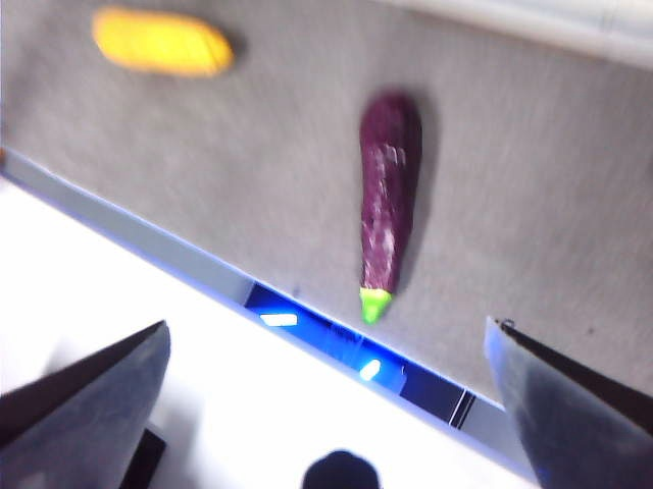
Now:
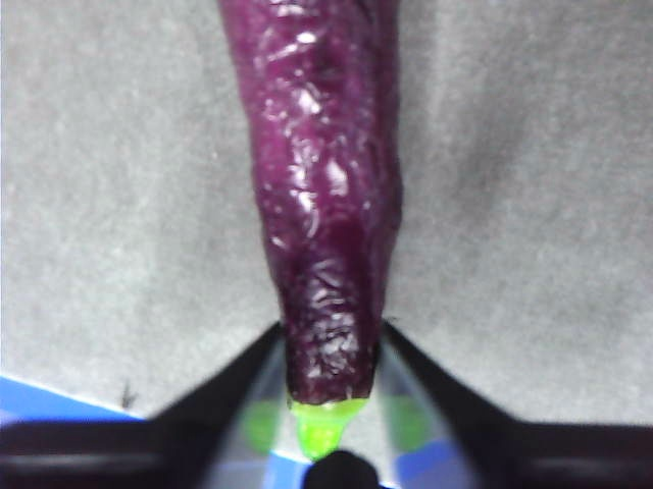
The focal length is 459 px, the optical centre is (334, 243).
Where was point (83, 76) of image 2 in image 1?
[310, 166]
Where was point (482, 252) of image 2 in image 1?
[446, 249]
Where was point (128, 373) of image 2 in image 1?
[299, 280]
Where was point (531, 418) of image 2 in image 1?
[460, 326]
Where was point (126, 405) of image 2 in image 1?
[294, 294]
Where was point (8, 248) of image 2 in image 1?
[268, 224]
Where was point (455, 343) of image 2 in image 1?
[431, 287]
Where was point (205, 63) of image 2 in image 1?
[353, 166]
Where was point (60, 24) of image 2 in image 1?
[306, 148]
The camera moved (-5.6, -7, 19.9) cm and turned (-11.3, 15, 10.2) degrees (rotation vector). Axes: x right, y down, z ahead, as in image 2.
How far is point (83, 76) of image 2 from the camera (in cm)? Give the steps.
Same point in image 1: (310, 166)
Lens distortion: small
With the camera's turn undone = (310, 166) rotated by (11.3, -15, -10.2) degrees = (156, 79)
Parallax in x = 156 − 83 = 73 px
Pixels from centre = 156 − 334 = -178 px
Depth = (focal length × move right − pixels from centre × move ahead) ÷ parallax = (459 × (-5.6) − (-178) × 19.9) ÷ 73 = (-2570.4 − (-3542.2)) ÷ 73 = 971.8 ÷ 73 = 13.3 cm
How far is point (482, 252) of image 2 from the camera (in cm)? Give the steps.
Same point in image 1: (446, 249)
Lens distortion: small
With the camera's turn undone = (446, 249) rotated by (11.3, -15, -10.2) degrees = (316, 149)
Parallax in x = 316 − 482 = -166 px
Pixels from centre = 316 − 334 = -18 px
Depth = (focal length × move right − pixels from centre × move ahead) ÷ parallax = (459 × (-5.6) − (-18) × 19.9) ÷ (-166) = (-2570.4 − (-358.2)) ÷ (-166) = -2212.2 ÷ (-166) = 13.3 cm
